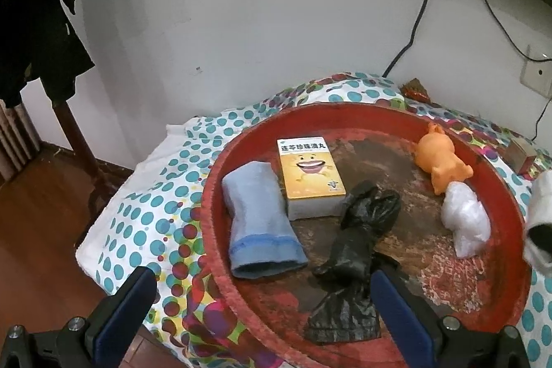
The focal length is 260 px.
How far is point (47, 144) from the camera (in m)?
1.563
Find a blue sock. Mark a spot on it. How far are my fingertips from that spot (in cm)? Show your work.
Where the fingertips would meet: at (262, 261), depth ≈ 13.1 cm
Blue sock: at (258, 221), depth ≈ 17.7 cm
Forward = object depth − fingertip depth = 17.7 − 13.1 = 4.6 cm
Right of the fingertips ≈ -0.3 cm
Down from the fingertips ≈ -1.7 cm
Straight-line distance = √(forward² + right² + down²) = √(4.6² + (-0.3)² + (-1.7)²) = 4.9 cm
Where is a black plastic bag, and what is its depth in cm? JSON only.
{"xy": [351, 258], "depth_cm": 15.8}
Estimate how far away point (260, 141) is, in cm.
28.3
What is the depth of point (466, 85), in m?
0.342
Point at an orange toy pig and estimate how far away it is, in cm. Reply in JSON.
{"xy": [440, 163], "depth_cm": 21.7}
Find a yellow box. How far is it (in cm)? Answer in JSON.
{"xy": [310, 173], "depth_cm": 22.6}
